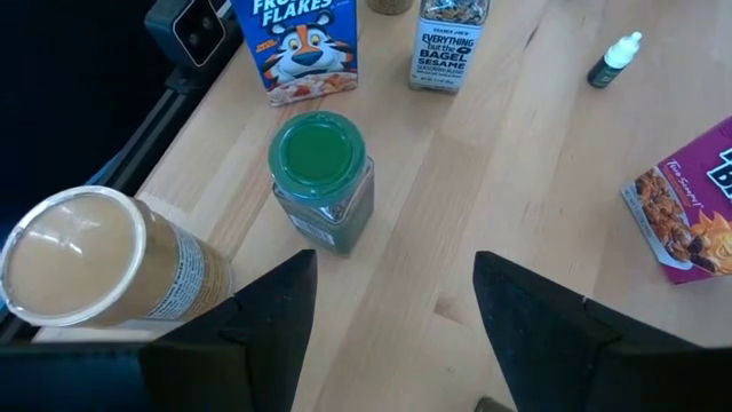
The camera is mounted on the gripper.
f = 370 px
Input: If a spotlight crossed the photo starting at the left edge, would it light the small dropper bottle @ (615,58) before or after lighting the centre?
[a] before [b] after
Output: b
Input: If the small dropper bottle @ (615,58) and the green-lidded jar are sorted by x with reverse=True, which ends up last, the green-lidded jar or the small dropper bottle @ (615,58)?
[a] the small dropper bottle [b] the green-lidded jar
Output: b
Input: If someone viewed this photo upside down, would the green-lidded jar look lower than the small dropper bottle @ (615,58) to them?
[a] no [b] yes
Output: a
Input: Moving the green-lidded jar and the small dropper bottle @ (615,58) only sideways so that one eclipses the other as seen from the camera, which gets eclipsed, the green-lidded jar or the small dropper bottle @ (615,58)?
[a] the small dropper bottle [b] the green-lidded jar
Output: a
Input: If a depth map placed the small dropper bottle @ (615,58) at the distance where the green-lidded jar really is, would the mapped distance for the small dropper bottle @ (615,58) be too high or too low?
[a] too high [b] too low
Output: b
